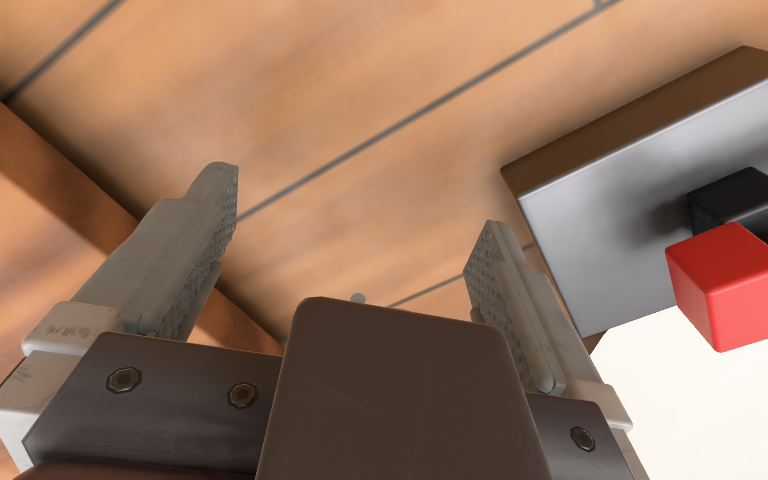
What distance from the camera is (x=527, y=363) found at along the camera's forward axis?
4.31 inches

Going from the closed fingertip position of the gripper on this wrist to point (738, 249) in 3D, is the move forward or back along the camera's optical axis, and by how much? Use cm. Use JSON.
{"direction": "back", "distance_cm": 2.8}

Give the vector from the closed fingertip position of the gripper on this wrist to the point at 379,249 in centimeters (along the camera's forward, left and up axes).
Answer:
(4.9, -0.7, -1.2)

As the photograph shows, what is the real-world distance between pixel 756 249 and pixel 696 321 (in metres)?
0.03

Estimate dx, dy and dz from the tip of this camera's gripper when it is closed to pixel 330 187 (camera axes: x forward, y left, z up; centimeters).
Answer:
(2.8, 1.6, 1.8)

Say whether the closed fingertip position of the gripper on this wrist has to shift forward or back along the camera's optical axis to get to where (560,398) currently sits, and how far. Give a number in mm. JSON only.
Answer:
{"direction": "back", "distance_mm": 78}

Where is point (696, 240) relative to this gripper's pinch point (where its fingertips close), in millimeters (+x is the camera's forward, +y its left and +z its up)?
(-18, -118, -7)

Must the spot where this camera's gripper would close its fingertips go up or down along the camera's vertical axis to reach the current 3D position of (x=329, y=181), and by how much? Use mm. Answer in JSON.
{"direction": "up", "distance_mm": 20}

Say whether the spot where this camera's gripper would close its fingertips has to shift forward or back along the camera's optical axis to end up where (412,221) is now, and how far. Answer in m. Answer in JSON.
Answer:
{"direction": "forward", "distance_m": 0.039}

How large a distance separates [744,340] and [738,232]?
38 mm

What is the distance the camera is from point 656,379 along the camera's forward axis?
0.770 ft

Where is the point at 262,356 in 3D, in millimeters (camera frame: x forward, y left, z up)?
(71, 22, -21)

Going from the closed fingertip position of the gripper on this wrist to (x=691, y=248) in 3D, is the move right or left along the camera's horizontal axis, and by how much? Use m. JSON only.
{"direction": "right", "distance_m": 0.116}

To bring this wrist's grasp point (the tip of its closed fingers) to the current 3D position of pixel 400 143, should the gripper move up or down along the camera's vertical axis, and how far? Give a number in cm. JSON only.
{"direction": "up", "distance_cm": 3.5}

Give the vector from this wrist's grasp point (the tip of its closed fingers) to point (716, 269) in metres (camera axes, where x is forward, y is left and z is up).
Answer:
(-0.029, -0.117, -0.016)

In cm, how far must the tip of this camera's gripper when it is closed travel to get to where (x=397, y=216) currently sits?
4.1

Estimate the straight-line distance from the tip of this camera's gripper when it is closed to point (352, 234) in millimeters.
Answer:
44

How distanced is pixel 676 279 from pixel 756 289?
2.4 centimetres

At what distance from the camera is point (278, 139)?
0.563 ft

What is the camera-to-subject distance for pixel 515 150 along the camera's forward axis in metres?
0.18
